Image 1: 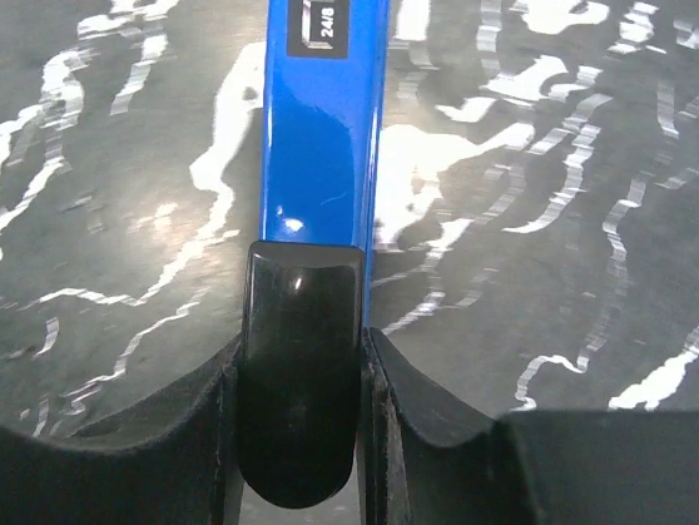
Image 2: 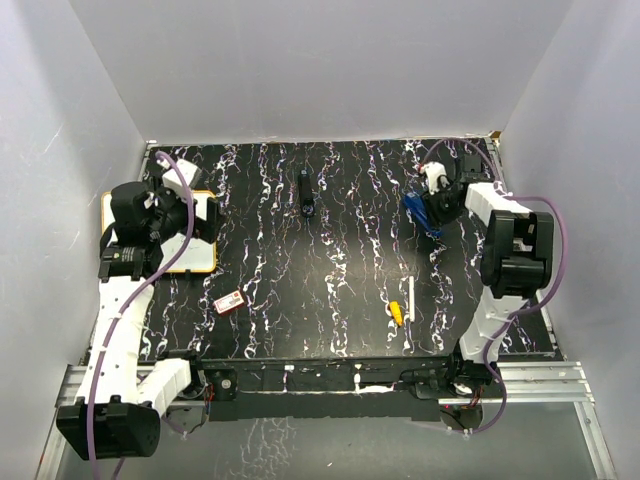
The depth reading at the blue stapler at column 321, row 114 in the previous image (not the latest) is 13 cm.
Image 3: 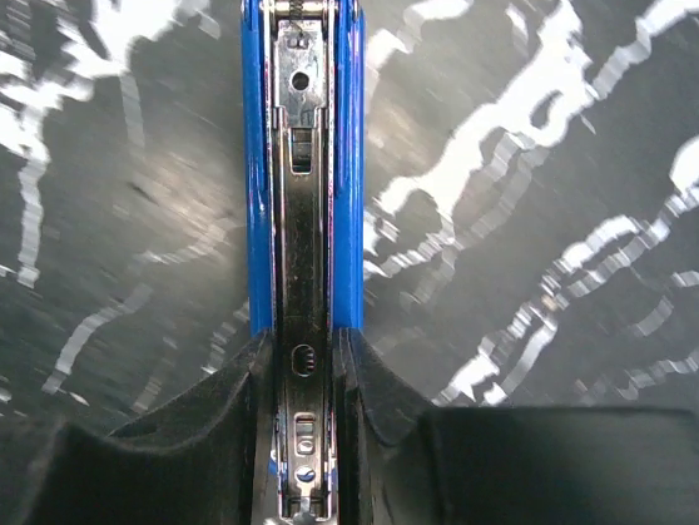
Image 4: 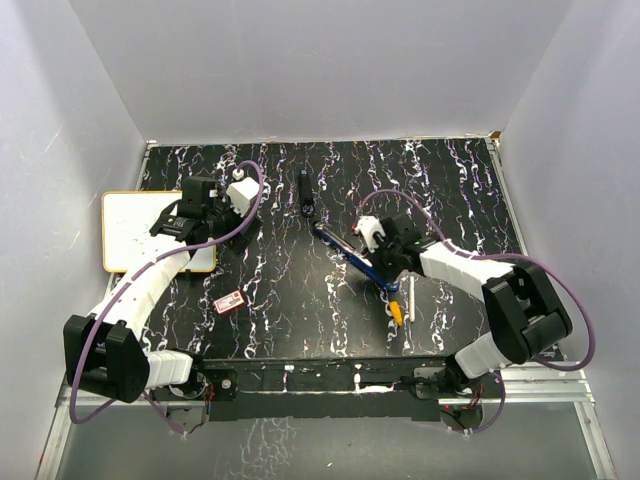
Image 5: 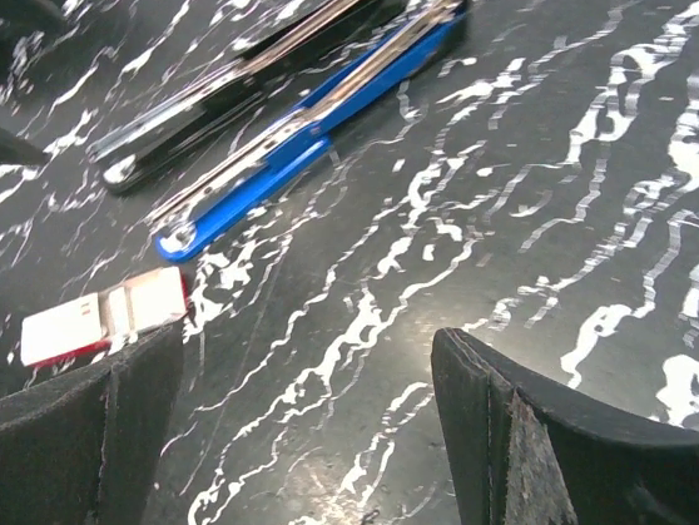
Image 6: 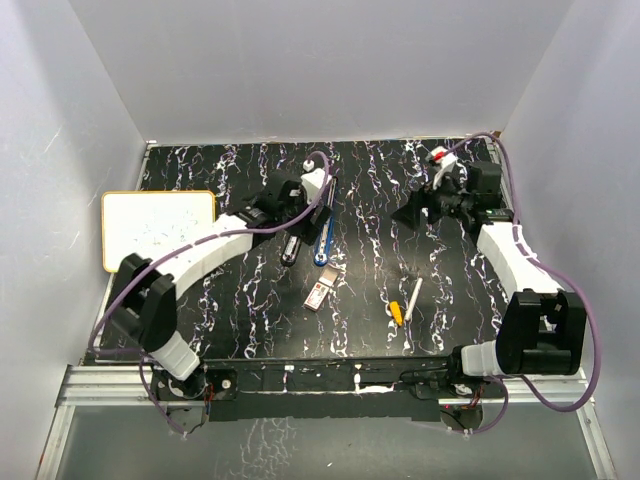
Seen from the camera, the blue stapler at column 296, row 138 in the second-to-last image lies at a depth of 35 cm.
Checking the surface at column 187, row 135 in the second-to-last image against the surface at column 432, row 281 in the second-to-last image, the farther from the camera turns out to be the surface at column 187, row 135 in the second-to-last image.
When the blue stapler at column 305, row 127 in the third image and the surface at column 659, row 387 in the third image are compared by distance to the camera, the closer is the blue stapler at column 305, row 127 in the third image.
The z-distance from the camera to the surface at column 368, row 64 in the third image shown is 14 cm.
